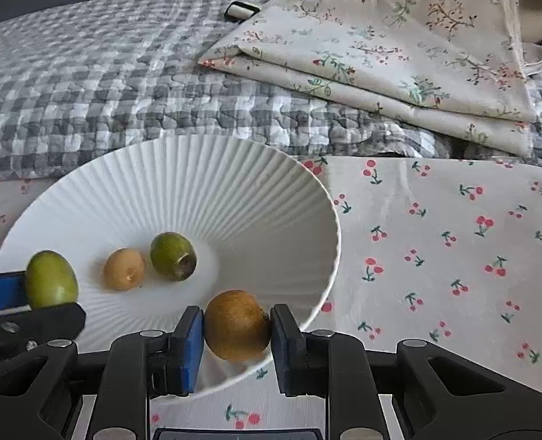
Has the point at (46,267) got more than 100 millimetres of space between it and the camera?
Yes.
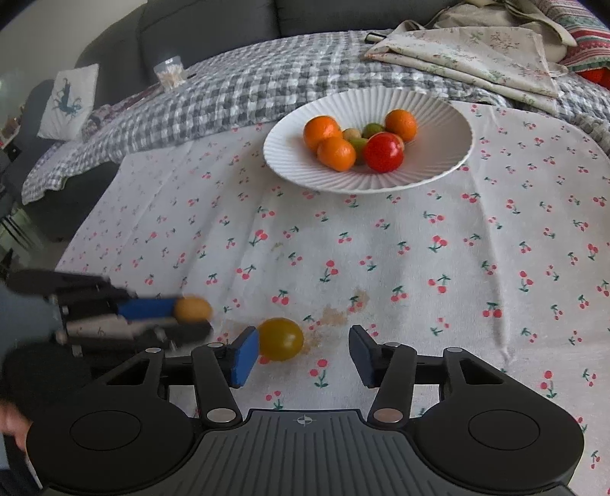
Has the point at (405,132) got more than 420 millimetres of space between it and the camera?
No.
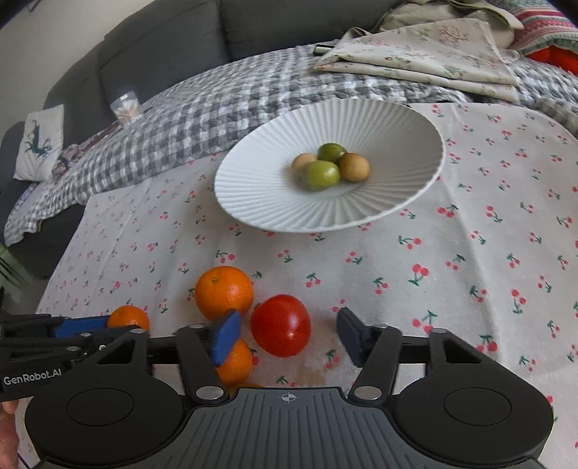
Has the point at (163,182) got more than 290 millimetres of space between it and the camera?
Yes.
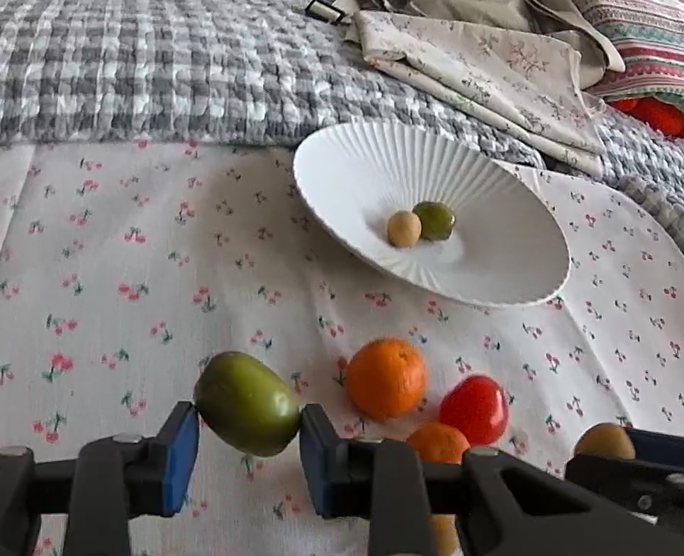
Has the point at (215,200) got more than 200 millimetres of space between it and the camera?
Yes.
